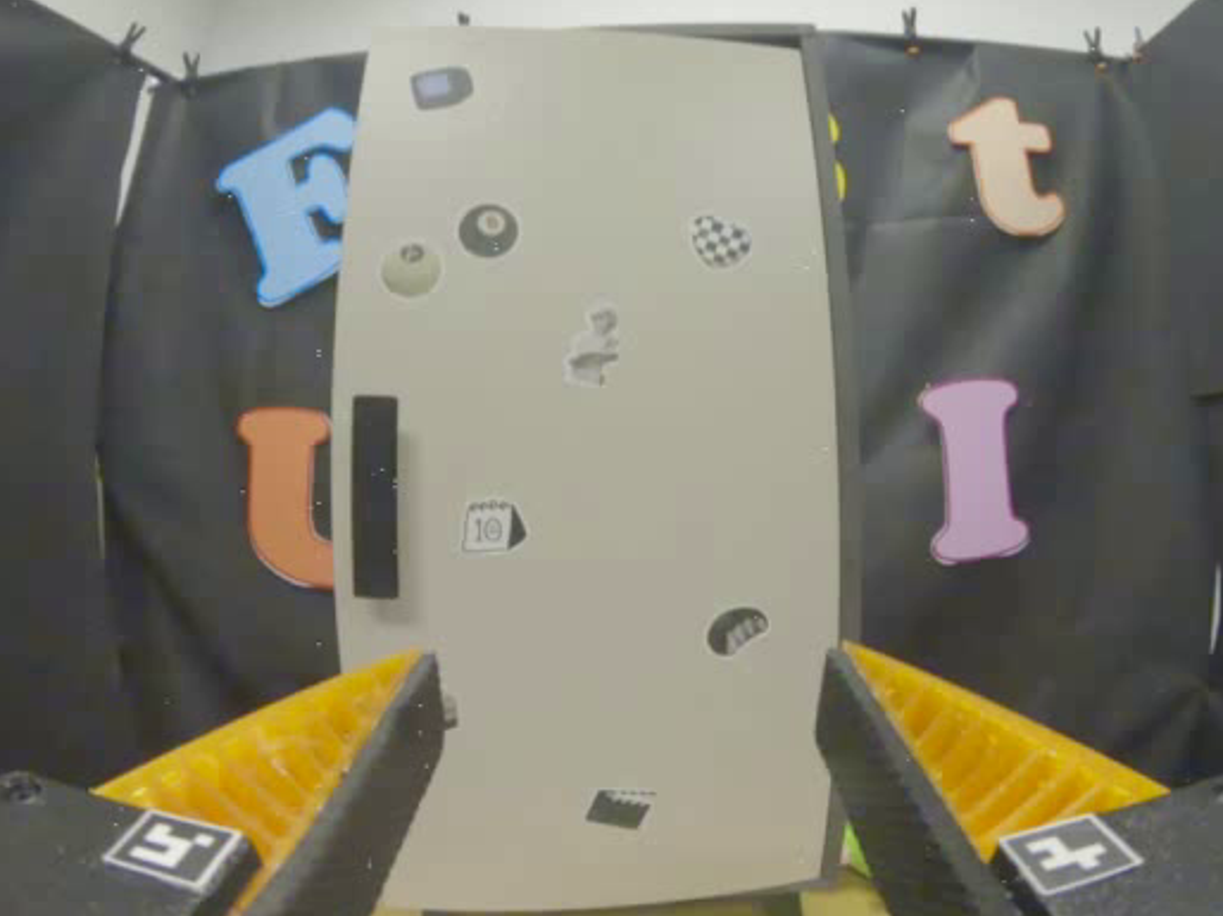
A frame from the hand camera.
I need the width of the shoe cabinet @ column 600, row 469. (in centimetres)
Answer: ~35.7 cm.
Find the depth of the black vertical handle @ column 374, row 496. (in centimetres)
Answer: ~48.3 cm.
Distance, the shoe cabinet @ column 600, row 469 to the black vertical handle @ column 374, row 496 in centimetres?
Answer: ~15.2 cm.
Please tell me the depth of the shoe cabinet @ column 600, row 469 as seen from the camera. (in centimetres)
Answer: ~52.4 cm.
